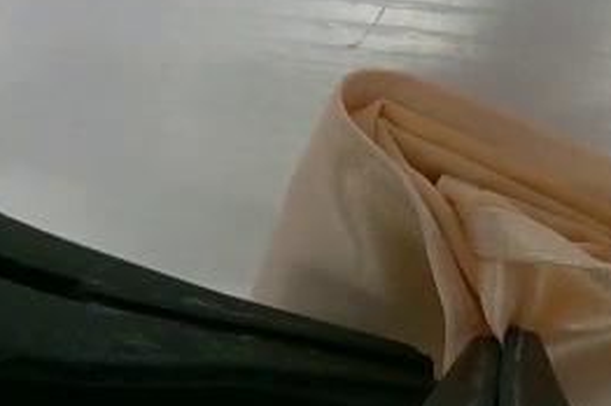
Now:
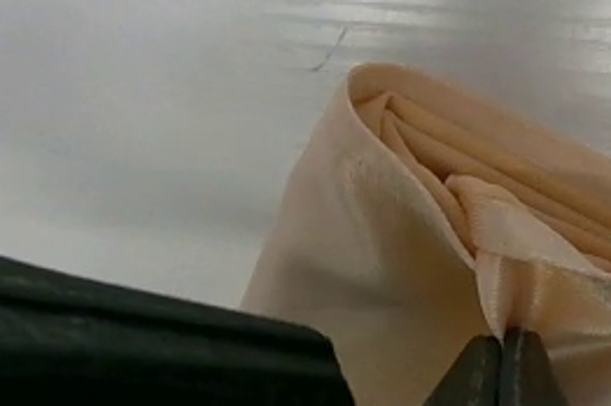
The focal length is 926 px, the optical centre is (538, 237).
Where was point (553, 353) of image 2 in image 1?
moved
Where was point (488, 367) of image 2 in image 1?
on the gripper
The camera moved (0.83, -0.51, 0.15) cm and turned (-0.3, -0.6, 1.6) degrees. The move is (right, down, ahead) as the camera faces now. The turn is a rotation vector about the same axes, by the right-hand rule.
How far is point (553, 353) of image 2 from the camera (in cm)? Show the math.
In image 1: it moved, so can't triangulate
Depth ≈ 15.5 cm
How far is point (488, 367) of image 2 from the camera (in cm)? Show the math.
In image 1: it moves with the camera, so can't triangulate
Depth ≈ 12.7 cm
